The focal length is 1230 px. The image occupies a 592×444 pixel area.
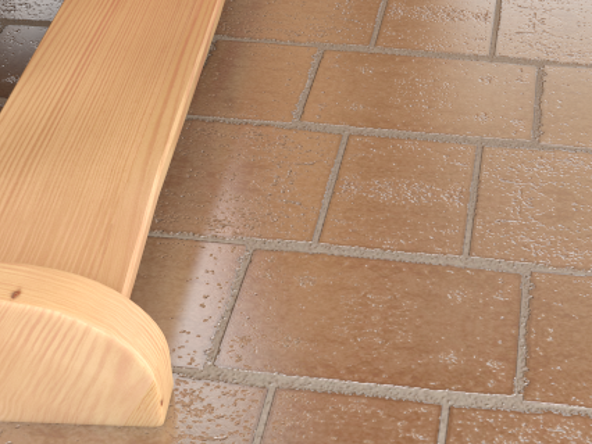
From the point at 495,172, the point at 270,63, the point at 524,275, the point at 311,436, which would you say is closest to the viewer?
the point at 311,436

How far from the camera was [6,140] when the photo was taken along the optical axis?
95.2 inches

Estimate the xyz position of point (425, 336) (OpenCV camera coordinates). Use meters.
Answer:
(0.24, 0.21, 2.22)

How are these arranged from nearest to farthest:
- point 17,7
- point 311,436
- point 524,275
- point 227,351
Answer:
point 311,436, point 227,351, point 524,275, point 17,7

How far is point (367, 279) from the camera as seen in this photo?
7.72 ft

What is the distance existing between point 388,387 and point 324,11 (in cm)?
141

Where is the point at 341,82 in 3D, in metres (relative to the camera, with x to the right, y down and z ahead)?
(0.11, -0.33, 2.96)

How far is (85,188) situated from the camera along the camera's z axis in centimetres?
228

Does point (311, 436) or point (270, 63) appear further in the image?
point (270, 63)

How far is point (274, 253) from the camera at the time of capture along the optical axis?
2.43 metres

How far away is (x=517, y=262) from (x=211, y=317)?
60cm

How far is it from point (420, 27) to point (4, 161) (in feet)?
4.09

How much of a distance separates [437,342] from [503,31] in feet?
3.97

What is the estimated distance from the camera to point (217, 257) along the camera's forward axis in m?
2.43

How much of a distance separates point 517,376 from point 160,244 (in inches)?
30.3

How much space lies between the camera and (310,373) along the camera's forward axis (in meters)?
2.15

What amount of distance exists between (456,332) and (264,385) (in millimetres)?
366

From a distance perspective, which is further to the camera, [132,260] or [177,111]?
[177,111]

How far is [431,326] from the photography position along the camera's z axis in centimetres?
224

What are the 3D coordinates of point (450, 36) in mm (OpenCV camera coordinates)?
(395, -472, 3128)

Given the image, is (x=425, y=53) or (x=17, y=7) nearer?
(x=425, y=53)

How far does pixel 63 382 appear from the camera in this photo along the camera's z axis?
202cm

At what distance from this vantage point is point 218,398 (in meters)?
2.11
